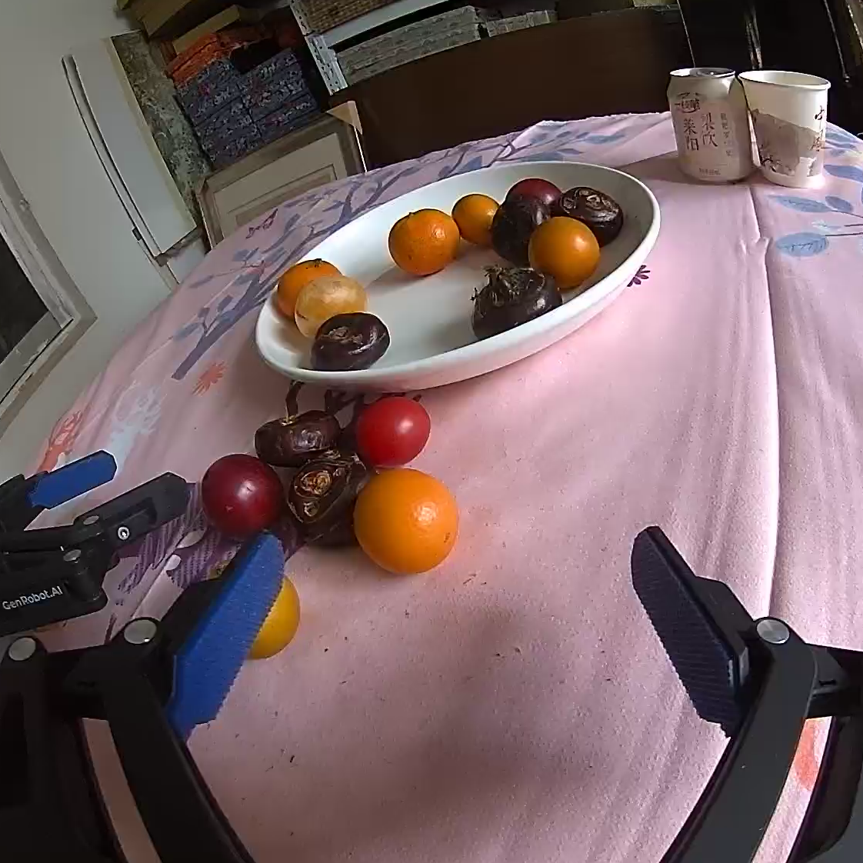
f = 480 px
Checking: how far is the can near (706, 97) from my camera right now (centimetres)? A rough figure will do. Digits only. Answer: 26
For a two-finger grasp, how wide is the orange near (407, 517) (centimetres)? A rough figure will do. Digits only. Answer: 3
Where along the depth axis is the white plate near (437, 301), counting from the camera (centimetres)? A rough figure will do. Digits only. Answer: 28
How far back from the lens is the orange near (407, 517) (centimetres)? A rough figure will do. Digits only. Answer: 14
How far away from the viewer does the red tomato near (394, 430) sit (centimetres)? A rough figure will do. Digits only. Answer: 19
